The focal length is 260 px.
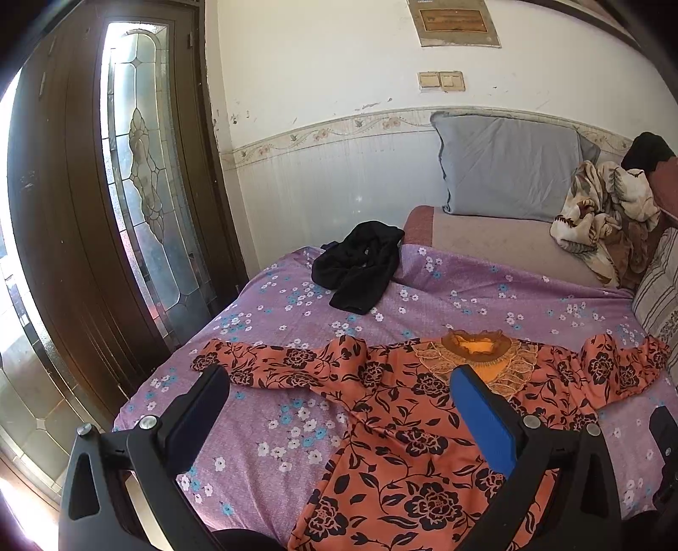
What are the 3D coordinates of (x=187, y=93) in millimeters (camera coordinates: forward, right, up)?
(783, -694, 917)

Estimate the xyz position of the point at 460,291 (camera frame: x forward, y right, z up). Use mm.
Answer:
(696, 355, 3)

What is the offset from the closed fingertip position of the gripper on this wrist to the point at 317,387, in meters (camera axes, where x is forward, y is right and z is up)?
(0.284, -0.034, -0.124)

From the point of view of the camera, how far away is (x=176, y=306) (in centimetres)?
94.6

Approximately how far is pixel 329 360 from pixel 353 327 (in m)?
0.15

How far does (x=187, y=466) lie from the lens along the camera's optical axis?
0.06m

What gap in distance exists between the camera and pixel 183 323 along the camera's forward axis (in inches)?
38.69

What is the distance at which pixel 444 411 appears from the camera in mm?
372

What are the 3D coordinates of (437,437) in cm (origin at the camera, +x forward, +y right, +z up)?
(32.2, 14.6, -21.4)

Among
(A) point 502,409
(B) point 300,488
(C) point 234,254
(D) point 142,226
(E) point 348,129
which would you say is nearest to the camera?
(A) point 502,409

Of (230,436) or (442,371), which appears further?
(442,371)

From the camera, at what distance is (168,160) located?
80.9 centimetres

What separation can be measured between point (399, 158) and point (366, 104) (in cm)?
25.7

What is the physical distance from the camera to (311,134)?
94.5 cm

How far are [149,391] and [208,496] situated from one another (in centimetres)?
33.2

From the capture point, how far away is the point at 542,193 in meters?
0.61

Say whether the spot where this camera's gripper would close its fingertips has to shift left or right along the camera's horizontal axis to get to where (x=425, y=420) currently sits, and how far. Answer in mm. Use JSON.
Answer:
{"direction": "right", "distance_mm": 143}

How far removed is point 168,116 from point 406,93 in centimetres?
97.5

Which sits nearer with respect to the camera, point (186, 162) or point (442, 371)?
point (442, 371)

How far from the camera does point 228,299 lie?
4.026ft

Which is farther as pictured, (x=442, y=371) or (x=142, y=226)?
(x=142, y=226)

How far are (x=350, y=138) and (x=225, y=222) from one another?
0.70 m

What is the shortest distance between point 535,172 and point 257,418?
1.02m

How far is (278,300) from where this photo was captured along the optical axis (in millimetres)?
795

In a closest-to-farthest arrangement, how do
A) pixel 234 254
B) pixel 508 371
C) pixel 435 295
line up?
pixel 508 371
pixel 435 295
pixel 234 254

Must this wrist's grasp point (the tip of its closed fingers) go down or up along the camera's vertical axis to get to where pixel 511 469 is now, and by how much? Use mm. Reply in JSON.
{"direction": "down", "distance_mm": 19}

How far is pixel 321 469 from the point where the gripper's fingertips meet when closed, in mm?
288
